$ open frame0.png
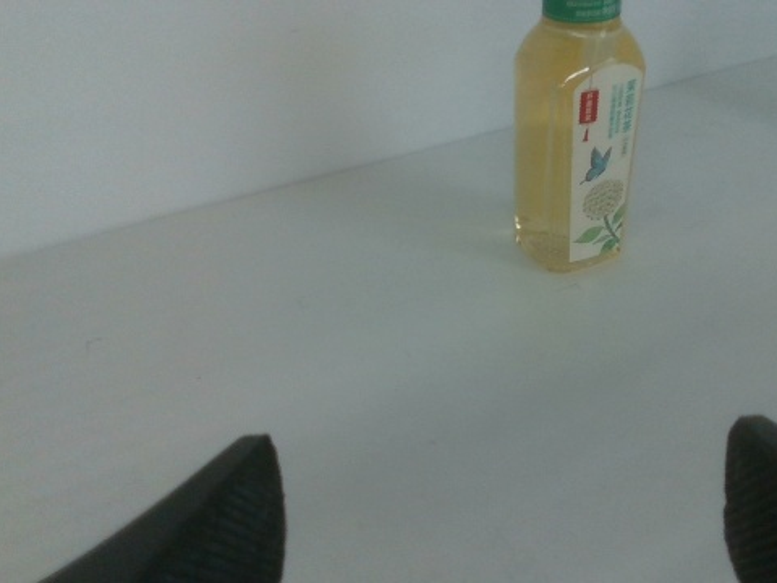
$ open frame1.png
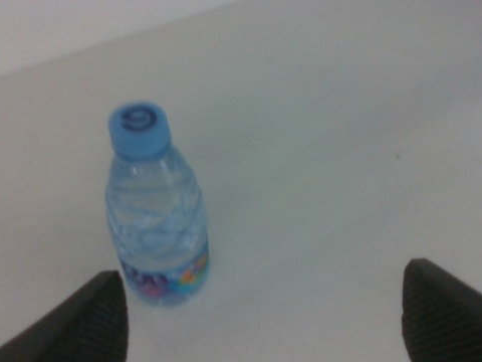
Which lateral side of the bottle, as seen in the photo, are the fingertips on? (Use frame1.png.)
right
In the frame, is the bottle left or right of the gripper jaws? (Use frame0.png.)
right
